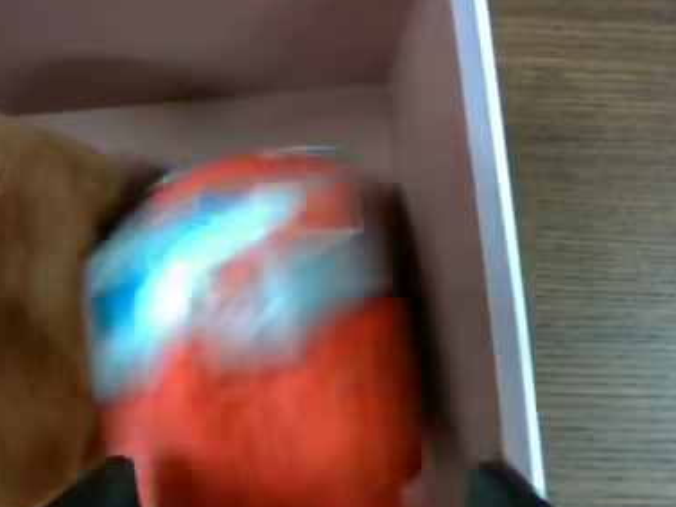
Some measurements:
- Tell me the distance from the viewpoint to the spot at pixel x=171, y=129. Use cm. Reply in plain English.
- Close to 17.8 centimeters.
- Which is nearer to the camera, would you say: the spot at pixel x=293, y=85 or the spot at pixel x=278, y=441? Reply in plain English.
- The spot at pixel x=278, y=441, it seems.
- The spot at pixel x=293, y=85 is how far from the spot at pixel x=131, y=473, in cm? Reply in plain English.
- 12.3 centimeters or so.
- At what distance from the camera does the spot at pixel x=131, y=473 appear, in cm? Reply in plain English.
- The depth is 8.7 centimeters.
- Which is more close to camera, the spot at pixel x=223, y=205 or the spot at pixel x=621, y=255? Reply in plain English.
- Should be the spot at pixel x=223, y=205.
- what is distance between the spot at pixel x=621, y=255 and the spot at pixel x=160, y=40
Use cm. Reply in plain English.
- They're about 14.7 centimeters apart.
